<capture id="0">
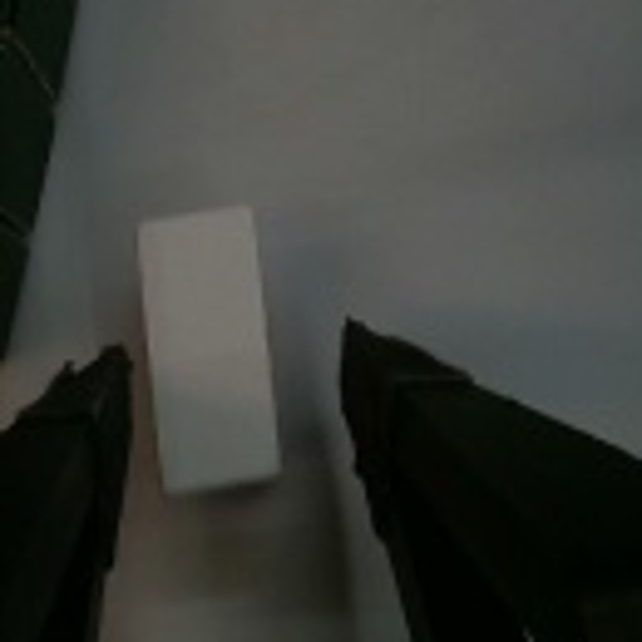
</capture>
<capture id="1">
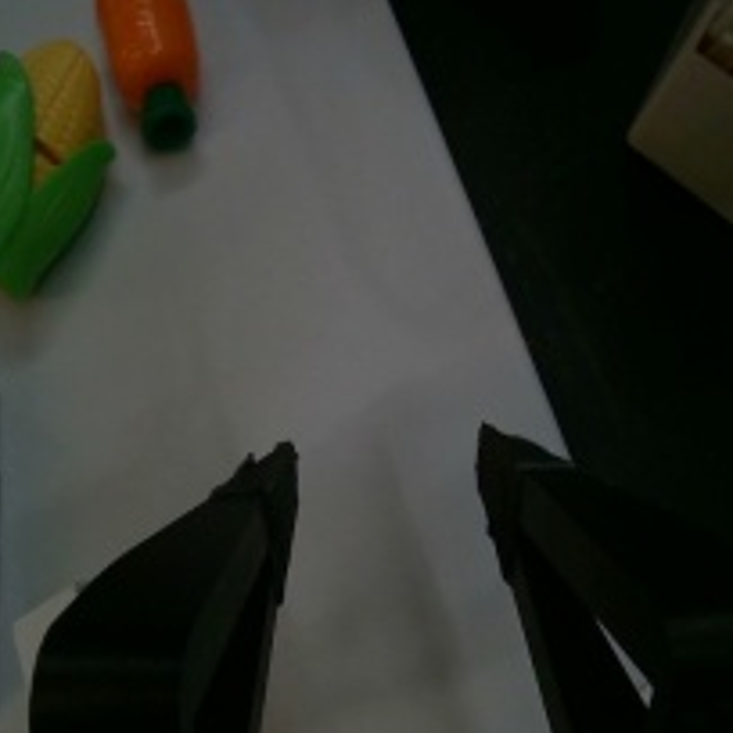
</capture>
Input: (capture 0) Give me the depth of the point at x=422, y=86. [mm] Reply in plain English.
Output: As far as I can tell, the point at x=422, y=86 is 179 mm from the camera.
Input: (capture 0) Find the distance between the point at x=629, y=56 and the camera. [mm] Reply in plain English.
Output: The point at x=629, y=56 lies at roughly 184 mm from the camera.
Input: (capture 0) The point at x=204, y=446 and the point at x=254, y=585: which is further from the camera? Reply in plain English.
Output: Looking at the point at x=204, y=446 and the point at x=254, y=585, the one further back is the point at x=254, y=585.
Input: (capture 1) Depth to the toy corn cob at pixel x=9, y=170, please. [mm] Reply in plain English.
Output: The distance from the camera to the toy corn cob at pixel x=9, y=170 is 195 mm.
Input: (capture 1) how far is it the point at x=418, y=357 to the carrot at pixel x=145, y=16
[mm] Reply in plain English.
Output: Straight-line distance, the point at x=418, y=357 to the carrot at pixel x=145, y=16: 143 mm.
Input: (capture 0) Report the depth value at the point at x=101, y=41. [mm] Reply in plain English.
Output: The camera is separated from the point at x=101, y=41 by 173 mm.
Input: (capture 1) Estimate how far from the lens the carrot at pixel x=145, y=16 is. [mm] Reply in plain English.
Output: The carrot at pixel x=145, y=16 lies at roughly 216 mm from the camera.
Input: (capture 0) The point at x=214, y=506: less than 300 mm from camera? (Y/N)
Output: Y
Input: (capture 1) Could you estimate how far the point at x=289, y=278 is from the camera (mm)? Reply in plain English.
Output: The image puts the point at x=289, y=278 at a depth of 225 mm.
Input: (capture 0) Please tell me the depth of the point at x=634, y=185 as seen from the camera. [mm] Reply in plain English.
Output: The camera sees the point at x=634, y=185 at a depth of 181 mm.
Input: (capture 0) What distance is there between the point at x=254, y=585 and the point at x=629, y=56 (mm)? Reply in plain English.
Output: The estimated distance from the point at x=629, y=56 to the point at x=254, y=585 is 121 mm.
